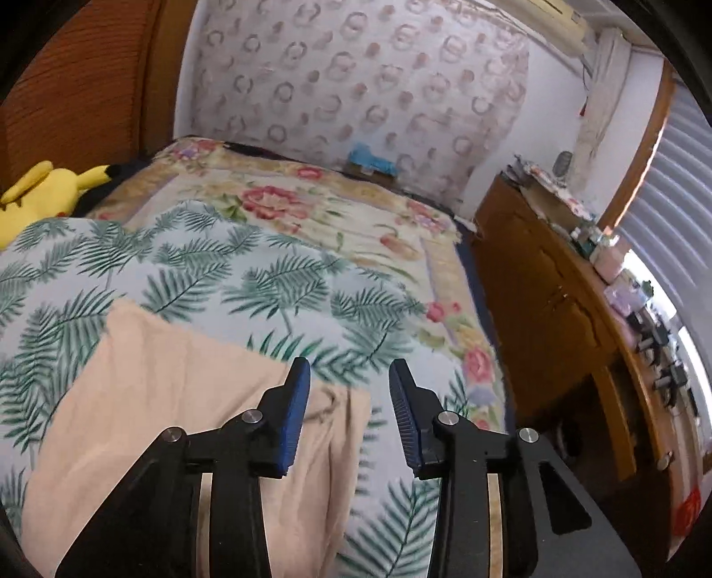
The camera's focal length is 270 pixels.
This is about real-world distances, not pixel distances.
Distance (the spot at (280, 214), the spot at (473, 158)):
147.3 centimetres
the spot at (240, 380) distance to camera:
19.0 centimetres
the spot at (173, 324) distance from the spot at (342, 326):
15.7 centimetres
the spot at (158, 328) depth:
19.4 centimetres
